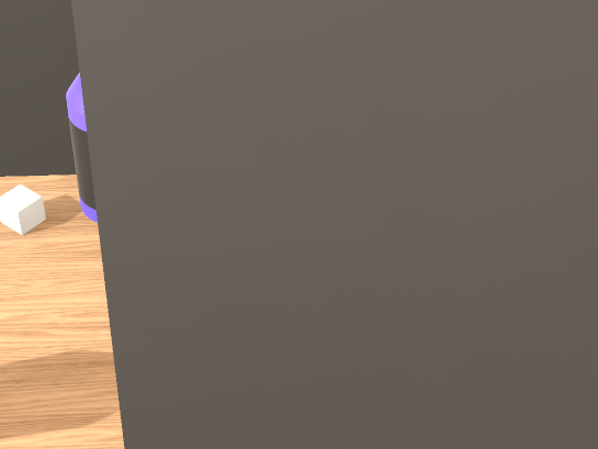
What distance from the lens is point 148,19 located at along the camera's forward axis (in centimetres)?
33.1

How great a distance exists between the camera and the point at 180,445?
0.515 meters

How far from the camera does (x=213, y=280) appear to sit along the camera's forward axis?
16.23 inches

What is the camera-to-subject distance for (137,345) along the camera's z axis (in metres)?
0.468

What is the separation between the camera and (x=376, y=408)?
16.85 inches

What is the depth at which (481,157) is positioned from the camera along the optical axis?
31.5 cm

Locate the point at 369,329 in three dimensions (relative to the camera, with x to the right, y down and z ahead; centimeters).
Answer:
(3.2, 4.8, 39.4)

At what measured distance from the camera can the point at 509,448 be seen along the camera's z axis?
41.1cm

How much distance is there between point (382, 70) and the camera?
308mm

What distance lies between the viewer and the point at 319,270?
382 mm

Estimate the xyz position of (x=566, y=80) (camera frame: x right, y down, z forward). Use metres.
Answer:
(0.088, -0.047, 0.285)
